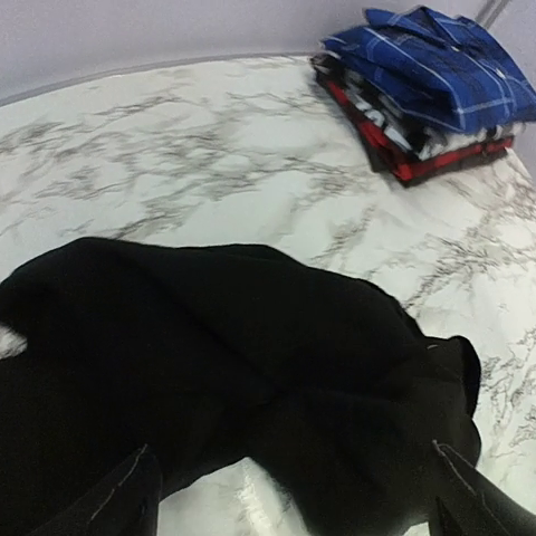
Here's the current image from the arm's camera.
side-to-side offset of the cloth seen at (436, 64) from fingertips
In inches, please. Roughly is fine.
right: 6
Report the depth value at the cloth seen at (436, 64). In inches, please. Roughly is fine.
12
